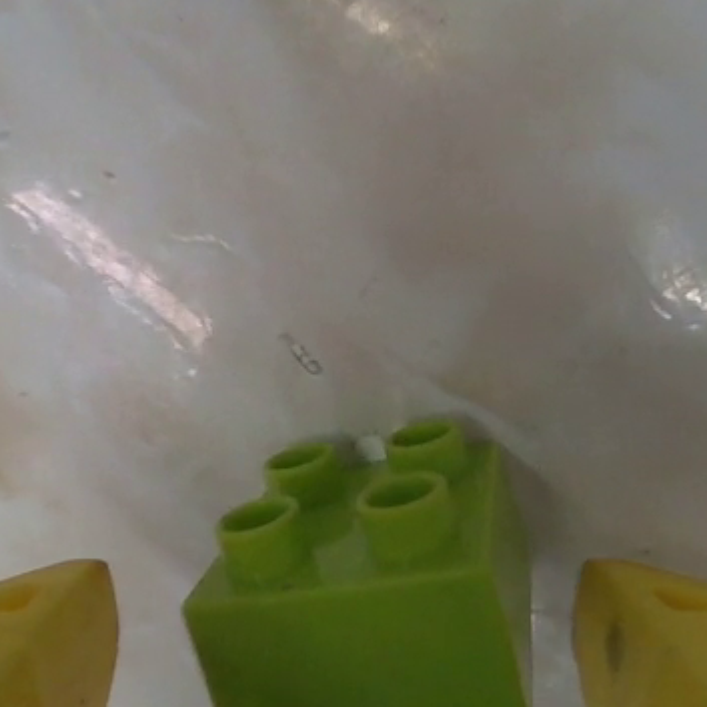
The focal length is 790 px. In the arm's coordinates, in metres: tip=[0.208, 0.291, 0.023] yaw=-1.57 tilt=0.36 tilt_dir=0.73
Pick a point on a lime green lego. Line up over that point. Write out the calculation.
Lime green lego: pixel (361, 629)
Going straight down, the gripper lands at: (346, 600)
Gap right in the image ≈ 0.005 m
Gap up in the image ≈ 0.005 m (measured in the arm's xy plane; from this camera angle, the point appears below the landing spot)
Image right, in the arm's axes = (cos(yaw), sin(yaw)) = (cos(-1.57), sin(-1.57)) = (0.001, -1.000)
Image up, in the arm's axes = (-sin(yaw), cos(yaw)) = (1.000, 0.001)
Move = gap right * image right + gap up * image up = 0.005 * (0.001, -1.000) + 0.005 * (1.000, 0.001) = (0.005, -0.005) m
New position = tip + move = (0.208, 0.291) + (0.005, -0.005) = (0.213, 0.286) m
Distance to move = sqrt(0.005^2 + (-0.005)^2) = 0.007 m
Lined up already (within 0.02 m)? 0.007 < 0.02, so yes
